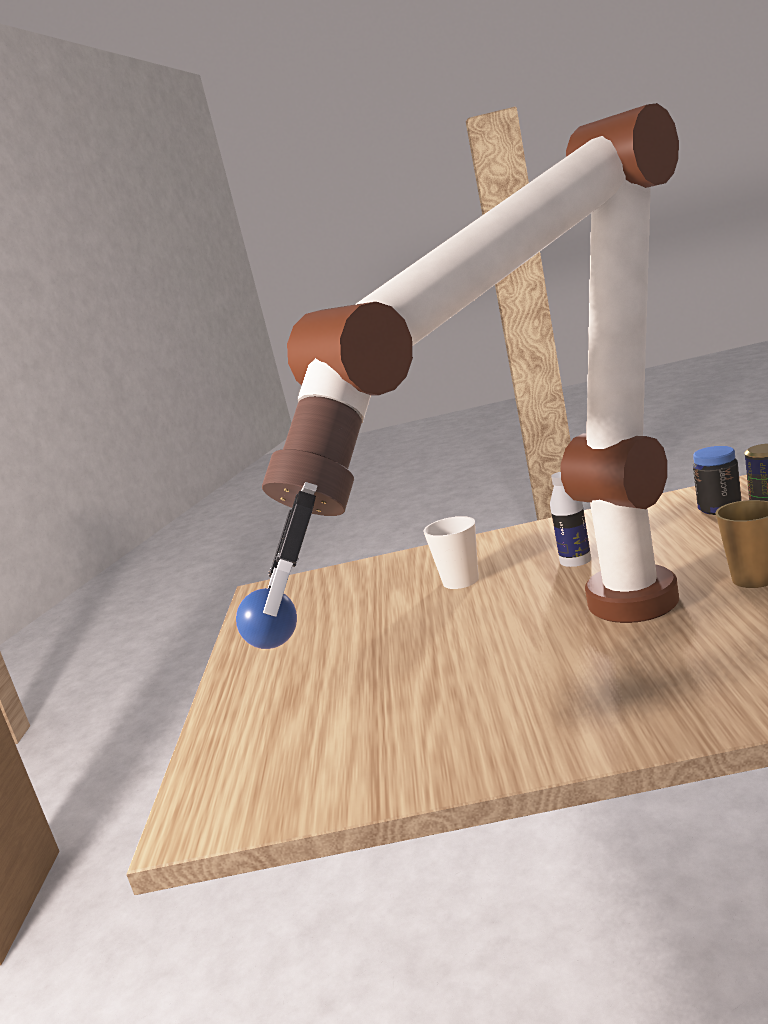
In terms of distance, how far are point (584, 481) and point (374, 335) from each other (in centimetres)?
37.8

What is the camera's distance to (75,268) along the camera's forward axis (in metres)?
4.127

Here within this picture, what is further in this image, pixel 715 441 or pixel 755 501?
pixel 715 441

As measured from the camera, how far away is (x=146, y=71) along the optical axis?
496.0 centimetres

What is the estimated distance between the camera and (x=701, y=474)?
1.343 meters

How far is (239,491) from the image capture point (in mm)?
4960

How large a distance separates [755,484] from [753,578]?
176 millimetres

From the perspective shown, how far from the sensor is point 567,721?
90.8 cm

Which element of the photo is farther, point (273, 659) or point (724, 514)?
point (273, 659)

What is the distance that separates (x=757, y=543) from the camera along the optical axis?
1068 mm

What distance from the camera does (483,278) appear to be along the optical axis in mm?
902

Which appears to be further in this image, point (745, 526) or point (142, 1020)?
point (142, 1020)

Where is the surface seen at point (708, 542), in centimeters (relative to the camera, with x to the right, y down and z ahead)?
(49.1, 4.6, 126.3)

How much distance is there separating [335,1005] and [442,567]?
0.763 meters

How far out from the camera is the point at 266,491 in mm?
824

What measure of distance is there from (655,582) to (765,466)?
0.256 metres

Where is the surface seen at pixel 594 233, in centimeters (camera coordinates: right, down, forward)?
(25.8, -34.2, 102.5)
